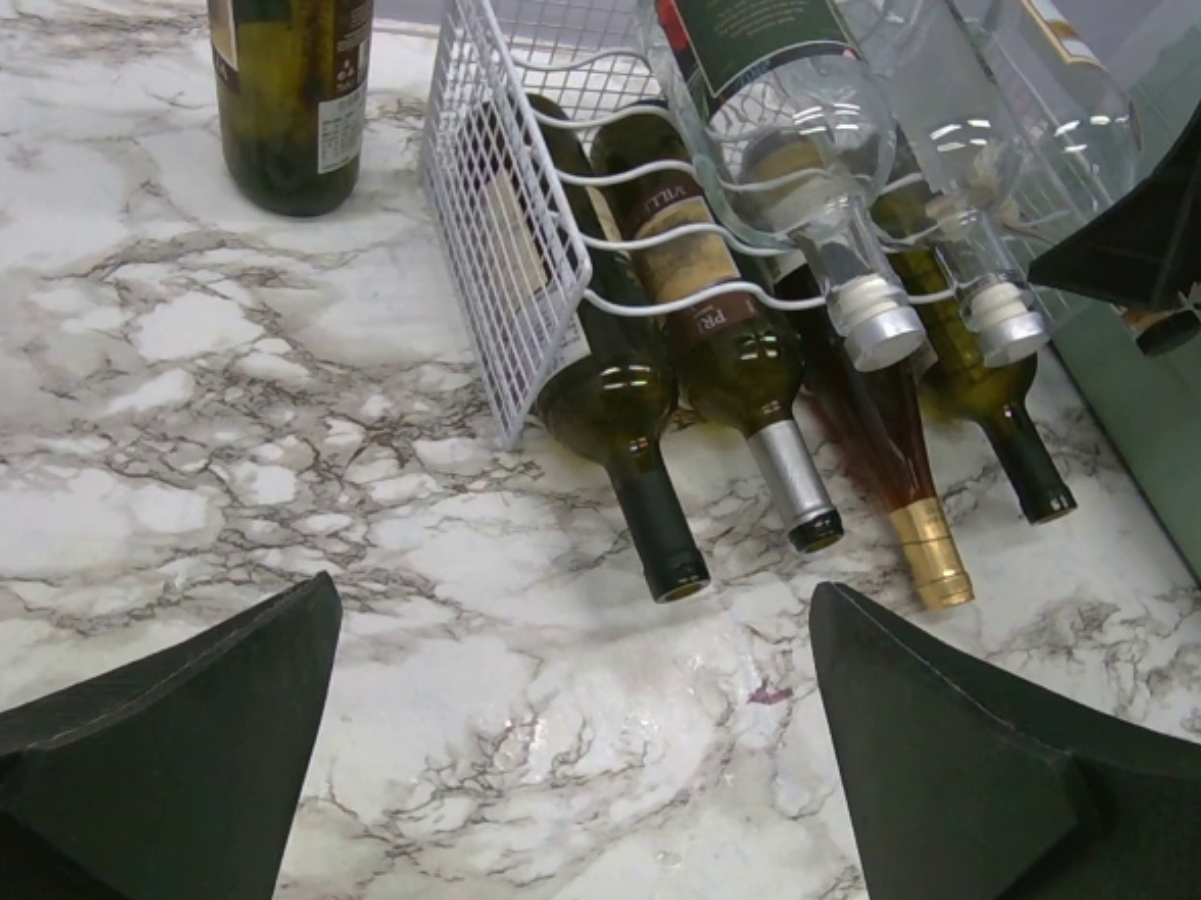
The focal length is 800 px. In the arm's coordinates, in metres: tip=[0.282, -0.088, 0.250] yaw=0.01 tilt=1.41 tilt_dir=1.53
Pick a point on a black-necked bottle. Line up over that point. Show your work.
Black-necked bottle: at (286, 56)
Going straight down, the gripper lands at: (421, 806)
Offset right in the image: about -0.112 m
Offset up in the image: about 0.307 m
Image right, in the arm's axes = (cos(yaw), sin(yaw)) = (cos(0.01), sin(0.01)) = (1.000, 0.010)
Image up, in the arm's axes = (-sin(yaw), cos(yaw)) = (-0.010, 1.000)
Move = offset right * image right + offset up * image up = -0.112 * (1.000, 0.010) + 0.307 * (-0.010, 1.000) = (-0.115, 0.306) m
Goal = tip + move = (0.282, -0.088) + (-0.115, 0.306) = (0.167, 0.218) m
Distance to move = sqrt((-0.115)^2 + 0.306^2) = 0.327 m
Already lined up (within 0.02 m)? 0.327 >= 0.02, so no
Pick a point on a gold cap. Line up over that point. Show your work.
Gold cap: at (940, 576)
Going straight down, the gripper lands at: (421, 806)
Offset right in the image: about 0.274 m
Offset up in the image: about 0.133 m
Image right, in the arm's axes = (cos(yaw), sin(yaw)) = (cos(0.01), sin(0.01)) = (1.000, 0.010)
Image up, in the arm's axes = (-sin(yaw), cos(yaw)) = (-0.010, 1.000)
Move = offset right * image right + offset up * image up = 0.274 * (1.000, 0.010) + 0.133 * (-0.010, 1.000) = (0.273, 0.136) m
Goal = tip + move = (0.282, -0.088) + (0.273, 0.136) = (0.555, 0.048) m
Distance to move = sqrt(0.273^2 + 0.136^2) = 0.305 m
Already lined up (within 0.02 m)? 0.305 >= 0.02, so no
